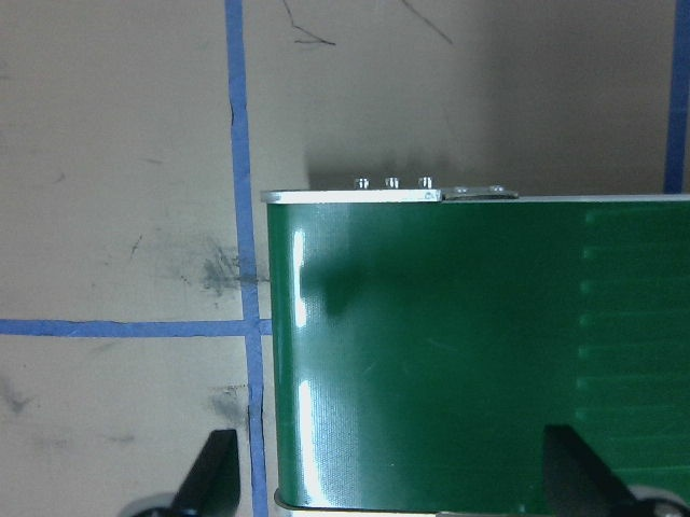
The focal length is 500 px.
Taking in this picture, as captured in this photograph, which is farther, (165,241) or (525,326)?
(165,241)

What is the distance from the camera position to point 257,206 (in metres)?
0.294

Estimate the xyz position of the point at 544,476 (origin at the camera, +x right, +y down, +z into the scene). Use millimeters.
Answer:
(57, 64, 144)

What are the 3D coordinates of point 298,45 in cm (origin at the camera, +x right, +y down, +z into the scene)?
(-2.9, -11.8, 27.8)

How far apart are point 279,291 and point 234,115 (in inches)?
4.58

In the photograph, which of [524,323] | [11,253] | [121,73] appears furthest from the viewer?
[11,253]

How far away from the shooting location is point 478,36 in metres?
0.270

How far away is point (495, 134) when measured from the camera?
277 millimetres

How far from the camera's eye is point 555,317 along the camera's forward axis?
22.5 centimetres

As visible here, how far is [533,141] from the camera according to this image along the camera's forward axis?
27.6cm

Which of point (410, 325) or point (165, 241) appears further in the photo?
point (165, 241)

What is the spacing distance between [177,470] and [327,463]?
0.455 feet

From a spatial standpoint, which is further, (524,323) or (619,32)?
(619,32)

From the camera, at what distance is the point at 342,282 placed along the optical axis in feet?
0.753

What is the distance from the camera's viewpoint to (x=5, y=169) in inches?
11.92

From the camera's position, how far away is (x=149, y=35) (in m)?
0.283

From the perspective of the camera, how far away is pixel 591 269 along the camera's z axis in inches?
8.68

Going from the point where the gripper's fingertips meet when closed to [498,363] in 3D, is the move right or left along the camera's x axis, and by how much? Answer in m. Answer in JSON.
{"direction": "right", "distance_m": 0.057}

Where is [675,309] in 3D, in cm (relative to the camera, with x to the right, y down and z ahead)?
(14.5, 2.3, 22.1)

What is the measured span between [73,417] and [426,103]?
11.75 inches

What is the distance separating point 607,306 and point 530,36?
0.149 m

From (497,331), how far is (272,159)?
0.157m

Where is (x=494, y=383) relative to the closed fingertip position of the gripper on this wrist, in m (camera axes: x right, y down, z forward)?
(0.055, 0.000, 0.071)

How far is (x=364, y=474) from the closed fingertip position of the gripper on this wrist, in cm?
9.4

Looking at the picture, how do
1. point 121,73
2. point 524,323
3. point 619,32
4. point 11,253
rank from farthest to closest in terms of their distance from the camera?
1. point 11,253
2. point 121,73
3. point 619,32
4. point 524,323

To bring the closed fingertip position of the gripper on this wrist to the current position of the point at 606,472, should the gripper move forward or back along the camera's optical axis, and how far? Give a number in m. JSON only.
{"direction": "back", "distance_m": 0.043}

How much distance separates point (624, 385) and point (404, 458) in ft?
0.351
